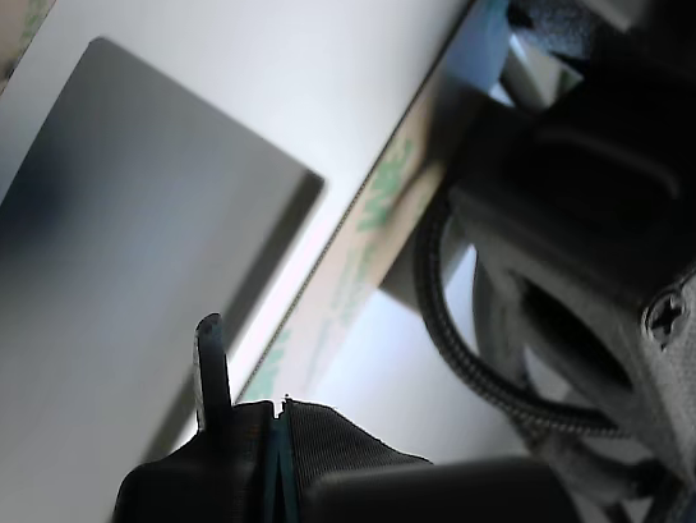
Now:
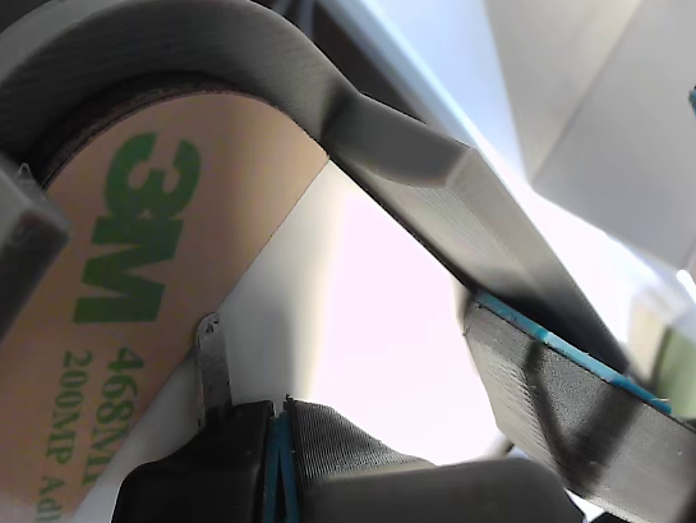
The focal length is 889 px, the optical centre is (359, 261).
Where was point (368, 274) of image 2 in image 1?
out of view
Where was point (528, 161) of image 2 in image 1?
out of view
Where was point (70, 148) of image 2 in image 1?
out of view
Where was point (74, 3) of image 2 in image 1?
out of view
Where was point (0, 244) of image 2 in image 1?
out of view
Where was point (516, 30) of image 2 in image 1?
out of view
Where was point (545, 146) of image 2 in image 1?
out of view
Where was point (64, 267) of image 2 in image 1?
out of view
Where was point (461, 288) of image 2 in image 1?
out of view
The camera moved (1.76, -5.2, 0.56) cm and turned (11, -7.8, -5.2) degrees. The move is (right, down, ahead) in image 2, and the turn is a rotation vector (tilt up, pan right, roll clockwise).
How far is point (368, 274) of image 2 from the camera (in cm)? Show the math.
In image 1: out of view, so can't triangulate
Depth by eye: about 12.9 cm
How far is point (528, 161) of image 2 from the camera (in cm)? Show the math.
In image 1: out of view, so can't triangulate
Depth by eye: about 31.8 cm
